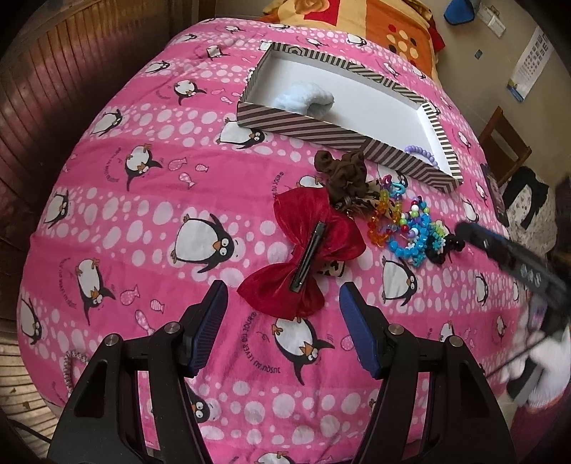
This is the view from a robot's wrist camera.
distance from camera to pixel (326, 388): 14.8 centimetres.
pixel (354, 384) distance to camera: 15.2 centimetres.
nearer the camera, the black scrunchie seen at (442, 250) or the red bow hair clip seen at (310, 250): The red bow hair clip.
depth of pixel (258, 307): 15.8 centimetres.
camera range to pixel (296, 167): 22.3 centimetres.
